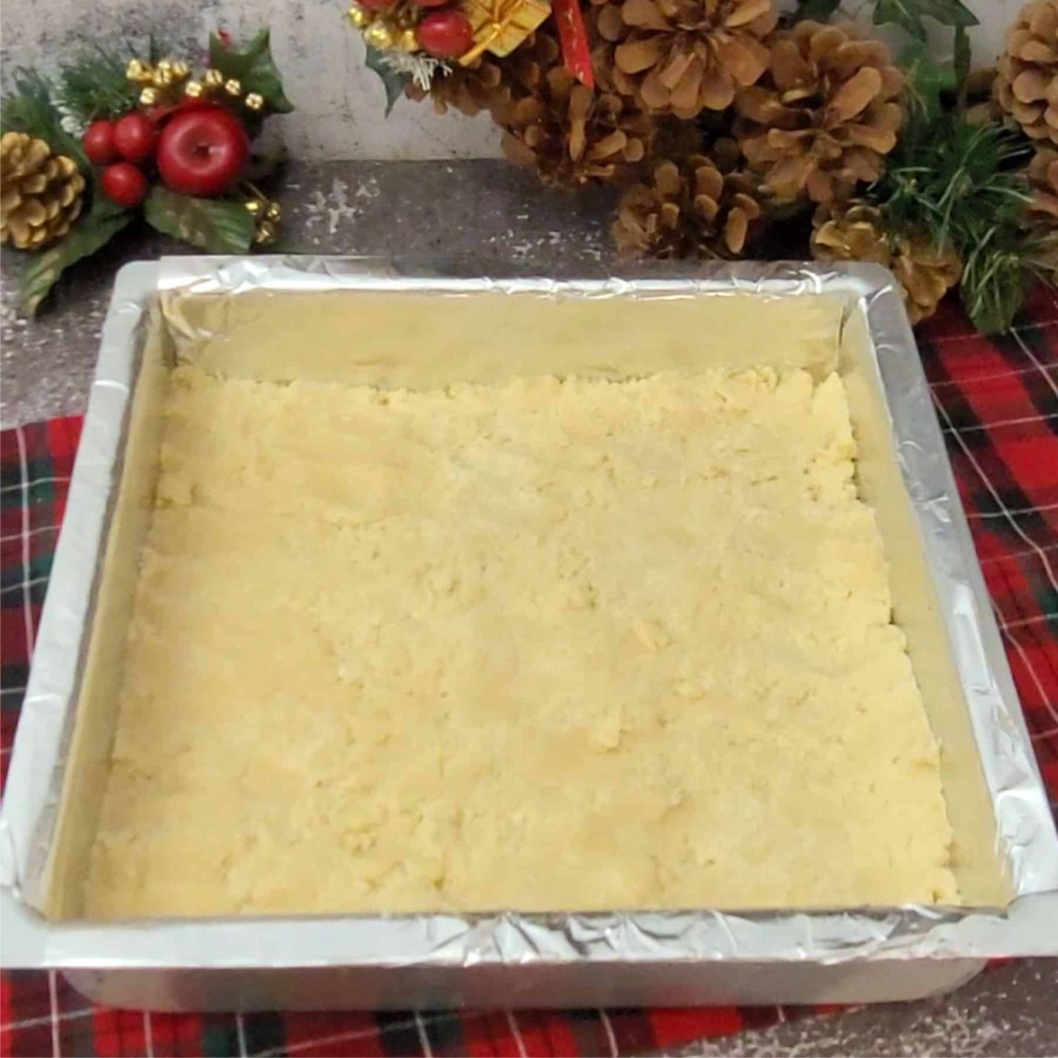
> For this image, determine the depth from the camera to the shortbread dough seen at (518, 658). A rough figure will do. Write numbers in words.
Fifty-six centimetres.
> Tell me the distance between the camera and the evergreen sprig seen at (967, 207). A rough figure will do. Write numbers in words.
Sixty-two centimetres.
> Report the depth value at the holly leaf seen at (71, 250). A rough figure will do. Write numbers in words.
Sixty-five centimetres.
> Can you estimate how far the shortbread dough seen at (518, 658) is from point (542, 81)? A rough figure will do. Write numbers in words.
Eighteen centimetres.
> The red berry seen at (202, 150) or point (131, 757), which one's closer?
Point (131, 757).
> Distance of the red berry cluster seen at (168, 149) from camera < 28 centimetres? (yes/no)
No.
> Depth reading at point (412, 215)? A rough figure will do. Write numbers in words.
Sixty-nine centimetres.
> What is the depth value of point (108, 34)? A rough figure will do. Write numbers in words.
Sixty-six centimetres.
